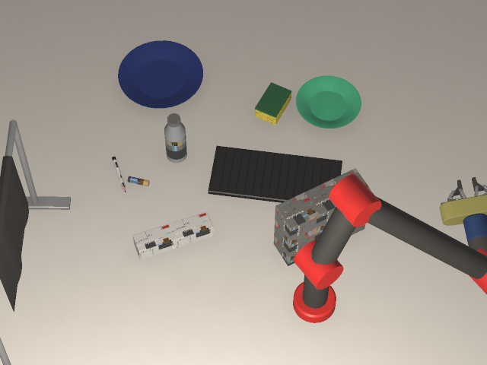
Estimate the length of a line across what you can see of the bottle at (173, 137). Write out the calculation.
Physical span ≈ 4.6 cm
Edges: (165, 138), (185, 137)
Apparent span = √((185 - 165)² + (138 - 137)²) = 20 px
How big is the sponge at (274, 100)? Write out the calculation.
Physical span ≈ 9.3 cm
Edges: (263, 119), (282, 88)
Apparent span = √((282 - 263)² + (119 - 88)²) = 36 px
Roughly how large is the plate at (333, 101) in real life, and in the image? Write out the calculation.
Physical span ≈ 15.7 cm
Edges: (296, 101), (361, 101)
Apparent span = 361 - 296 = 65 px
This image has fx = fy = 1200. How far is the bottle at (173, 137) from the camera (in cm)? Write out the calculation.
Depth = focal length · physical span / apparent span = 1200 · 4.6 / 20 = 276.0 cm
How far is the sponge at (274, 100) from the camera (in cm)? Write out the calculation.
Depth = focal length · physical span / apparent span = 1200 · 9.3 / 36 = 310.0 cm
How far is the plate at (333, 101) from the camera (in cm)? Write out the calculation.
Depth = focal length · physical span / apparent span = 1200 · 15.7 / 65 = 289.8 cm
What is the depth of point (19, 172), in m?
2.837
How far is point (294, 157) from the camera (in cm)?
284.0
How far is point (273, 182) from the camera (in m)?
2.803
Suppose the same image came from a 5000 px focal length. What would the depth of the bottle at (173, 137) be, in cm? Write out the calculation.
Depth = focal length · physical span / apparent span = 5000 · 4.6 / 20 = 1150.0 cm
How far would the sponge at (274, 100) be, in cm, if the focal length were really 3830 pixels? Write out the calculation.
Depth = focal length · physical span / apparent span = 3830 · 9.3 / 36 = 989.4 cm
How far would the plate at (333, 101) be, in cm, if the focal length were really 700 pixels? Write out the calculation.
Depth = focal length · physical span / apparent span = 700 · 15.7 / 65 = 169.1 cm
